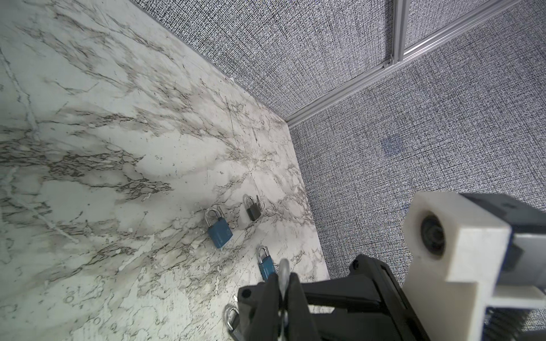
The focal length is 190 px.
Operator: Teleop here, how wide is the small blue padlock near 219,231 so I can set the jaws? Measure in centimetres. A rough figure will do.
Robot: Looks like 3 centimetres.
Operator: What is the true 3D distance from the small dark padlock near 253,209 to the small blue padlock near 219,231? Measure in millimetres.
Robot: 114 millimetres or so.
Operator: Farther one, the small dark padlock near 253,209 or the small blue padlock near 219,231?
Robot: It would be the small dark padlock.
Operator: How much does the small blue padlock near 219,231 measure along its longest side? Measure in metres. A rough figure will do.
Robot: Best guess, 0.06 metres.
